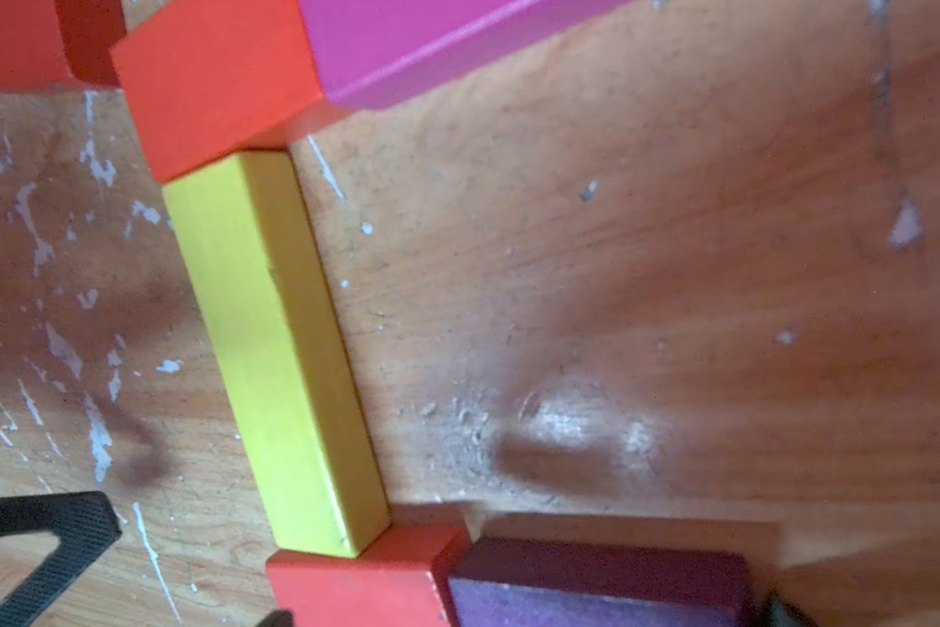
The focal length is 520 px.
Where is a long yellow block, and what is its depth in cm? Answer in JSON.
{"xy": [236, 207], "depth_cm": 11.1}
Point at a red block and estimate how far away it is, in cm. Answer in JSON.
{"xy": [370, 607], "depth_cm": 12.3}
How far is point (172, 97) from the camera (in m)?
0.110
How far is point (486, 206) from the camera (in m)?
0.101
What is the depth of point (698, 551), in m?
0.099
